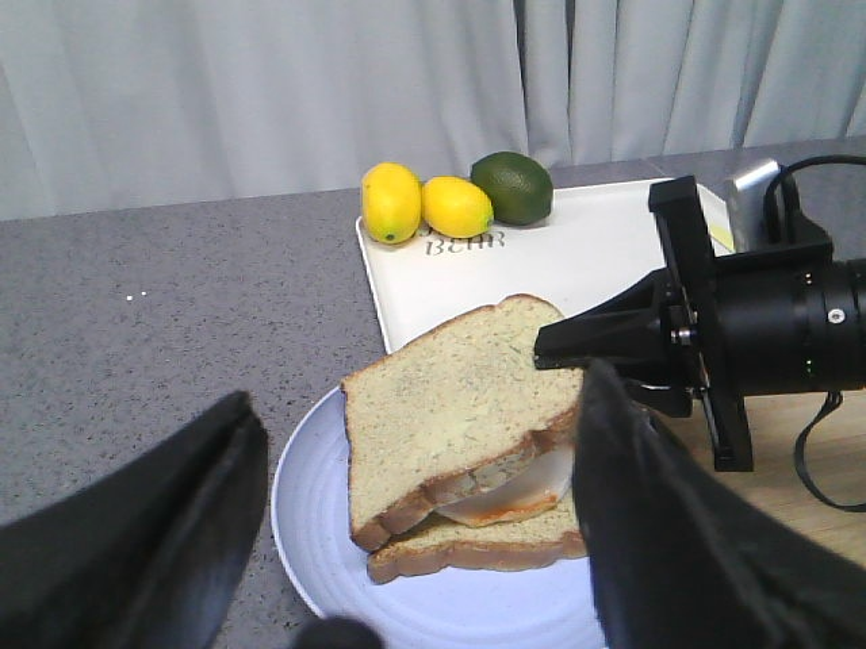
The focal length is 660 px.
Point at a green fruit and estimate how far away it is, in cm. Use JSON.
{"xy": [518, 185], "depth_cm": 63.5}
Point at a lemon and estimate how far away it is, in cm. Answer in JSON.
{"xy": [389, 185], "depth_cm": 61.6}
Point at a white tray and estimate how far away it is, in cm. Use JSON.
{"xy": [597, 244], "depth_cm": 63.9}
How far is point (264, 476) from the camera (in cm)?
11.2
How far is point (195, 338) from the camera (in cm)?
52.6
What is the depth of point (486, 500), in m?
0.350
